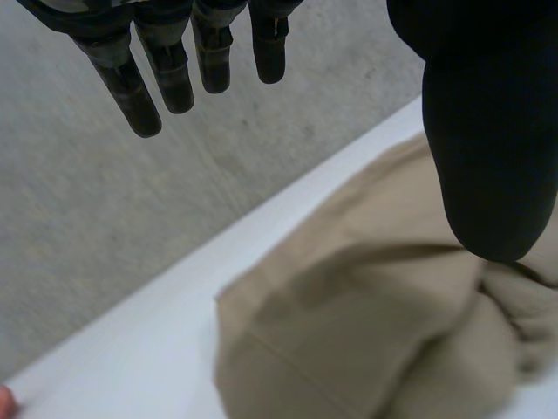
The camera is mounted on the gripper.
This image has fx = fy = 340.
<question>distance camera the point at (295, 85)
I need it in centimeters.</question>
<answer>69.2 cm.</answer>
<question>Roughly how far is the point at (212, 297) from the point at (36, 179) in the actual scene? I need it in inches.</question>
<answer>14.1 in.</answer>
